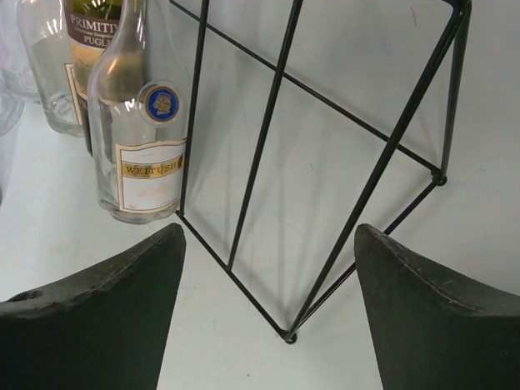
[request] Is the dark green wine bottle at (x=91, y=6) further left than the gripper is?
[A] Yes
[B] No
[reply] A
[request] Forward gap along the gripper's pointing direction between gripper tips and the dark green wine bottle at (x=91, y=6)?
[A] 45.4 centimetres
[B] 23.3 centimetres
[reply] B
